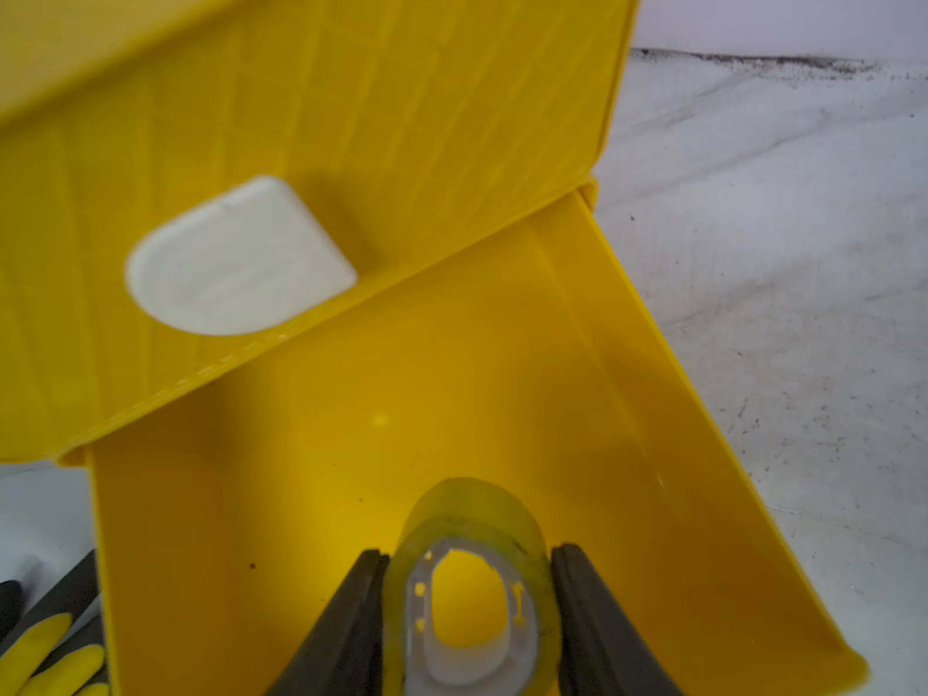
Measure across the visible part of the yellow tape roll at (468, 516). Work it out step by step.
True span: about 3.3 cm
Opposite edges: (383, 590), (553, 590)
Apparent span = 553 - 383 = 170 px
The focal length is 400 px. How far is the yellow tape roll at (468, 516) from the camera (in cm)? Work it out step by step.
Distance from the camera = focal length * true span / apparent span = 400 * 3.3 / 170 = 7.8 cm
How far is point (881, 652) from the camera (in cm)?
19.2
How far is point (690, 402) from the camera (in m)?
0.123
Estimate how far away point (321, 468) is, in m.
0.176
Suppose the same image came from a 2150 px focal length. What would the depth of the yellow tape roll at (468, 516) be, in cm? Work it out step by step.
Distance from the camera = focal length * true span / apparent span = 2150 * 3.3 / 170 = 41.7 cm
